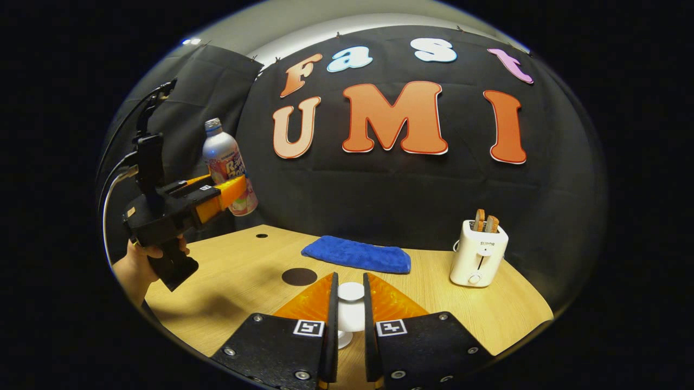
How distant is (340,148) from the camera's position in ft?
1.952

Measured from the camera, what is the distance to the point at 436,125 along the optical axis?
42.3 cm

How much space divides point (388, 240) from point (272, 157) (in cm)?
67.8

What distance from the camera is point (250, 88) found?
843 millimetres

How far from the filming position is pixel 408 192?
0.513 metres

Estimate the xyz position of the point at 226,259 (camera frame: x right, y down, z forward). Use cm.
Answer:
(-37.3, 21.1, 39.9)

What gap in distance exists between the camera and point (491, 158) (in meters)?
0.360

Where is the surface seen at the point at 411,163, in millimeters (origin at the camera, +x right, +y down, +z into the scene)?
(193, -124, 491)

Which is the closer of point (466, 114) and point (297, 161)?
point (466, 114)

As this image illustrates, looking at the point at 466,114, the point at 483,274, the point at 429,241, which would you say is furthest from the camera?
the point at 429,241

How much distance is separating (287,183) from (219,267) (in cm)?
49.2

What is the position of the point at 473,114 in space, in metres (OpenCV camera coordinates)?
(0.375, -0.290, 0.355)

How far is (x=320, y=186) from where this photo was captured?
652 mm

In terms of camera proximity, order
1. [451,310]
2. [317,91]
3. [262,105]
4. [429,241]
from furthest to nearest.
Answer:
[262,105] > [317,91] > [429,241] > [451,310]

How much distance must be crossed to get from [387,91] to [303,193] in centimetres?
55.4

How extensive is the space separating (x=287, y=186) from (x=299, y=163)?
128 millimetres

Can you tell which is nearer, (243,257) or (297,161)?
(243,257)

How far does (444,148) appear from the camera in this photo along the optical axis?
16.88 inches

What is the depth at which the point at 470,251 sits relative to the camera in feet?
0.912

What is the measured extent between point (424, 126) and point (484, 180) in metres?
0.259

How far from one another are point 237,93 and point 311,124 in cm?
77.3

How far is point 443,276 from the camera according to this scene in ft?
1.174
